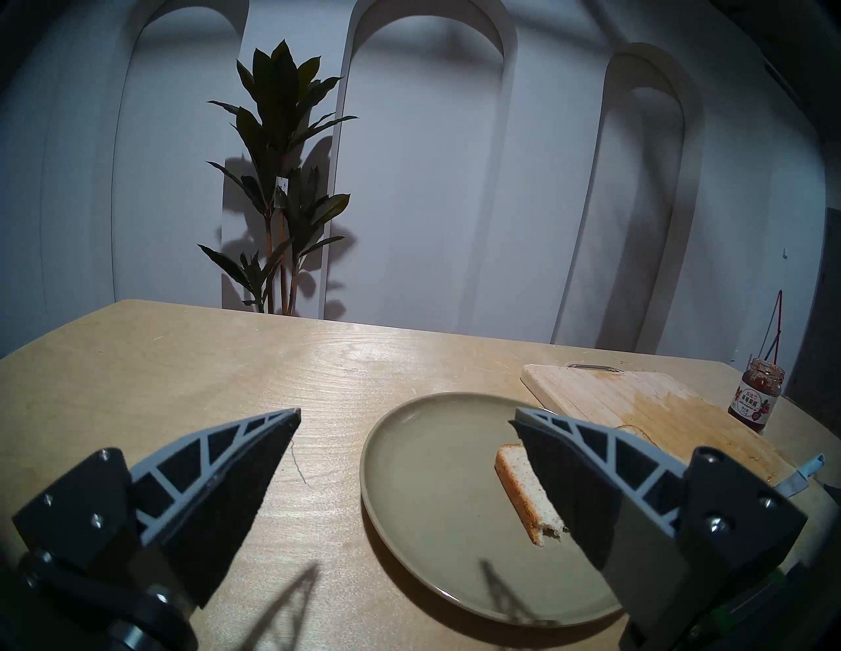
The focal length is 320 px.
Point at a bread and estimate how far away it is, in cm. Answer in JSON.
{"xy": [538, 516], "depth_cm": 17.3}
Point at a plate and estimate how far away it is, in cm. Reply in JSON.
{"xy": [439, 507], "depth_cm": 18.7}
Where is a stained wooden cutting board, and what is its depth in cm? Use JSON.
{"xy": [649, 405], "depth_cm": 33.3}
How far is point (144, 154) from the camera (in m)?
1.441
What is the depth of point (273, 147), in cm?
114.2
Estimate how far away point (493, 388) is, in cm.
36.7
